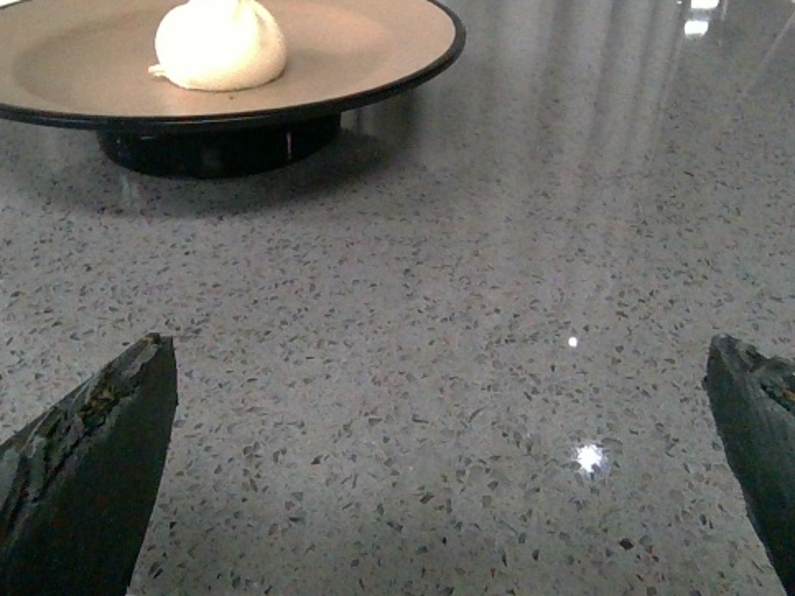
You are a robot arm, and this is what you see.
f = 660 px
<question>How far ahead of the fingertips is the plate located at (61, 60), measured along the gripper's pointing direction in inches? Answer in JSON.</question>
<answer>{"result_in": 8.4}</answer>
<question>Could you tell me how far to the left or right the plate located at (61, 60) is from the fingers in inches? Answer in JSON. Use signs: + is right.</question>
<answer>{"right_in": -5.9}</answer>
